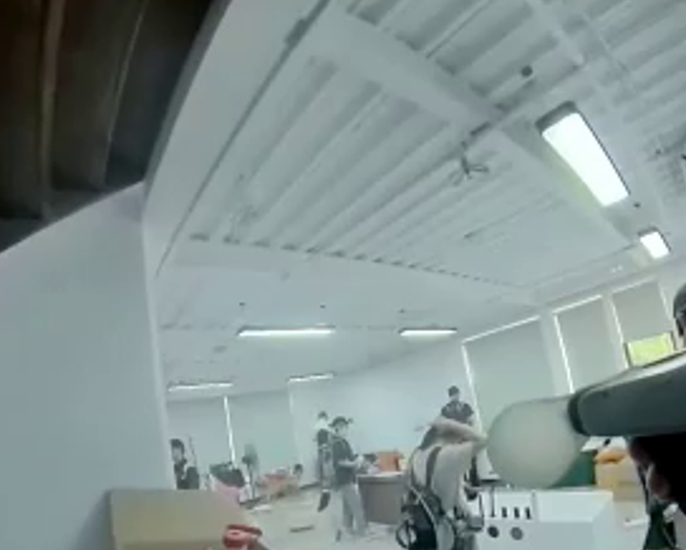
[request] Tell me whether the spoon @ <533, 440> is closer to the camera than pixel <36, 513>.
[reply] Yes.
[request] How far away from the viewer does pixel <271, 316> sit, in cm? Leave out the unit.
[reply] 410.2
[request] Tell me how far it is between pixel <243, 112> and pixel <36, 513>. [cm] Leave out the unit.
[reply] 163.6
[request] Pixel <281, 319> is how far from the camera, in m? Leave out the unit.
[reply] 4.189
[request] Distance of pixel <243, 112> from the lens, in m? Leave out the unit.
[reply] 1.356
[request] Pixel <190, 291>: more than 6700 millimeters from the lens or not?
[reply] No.
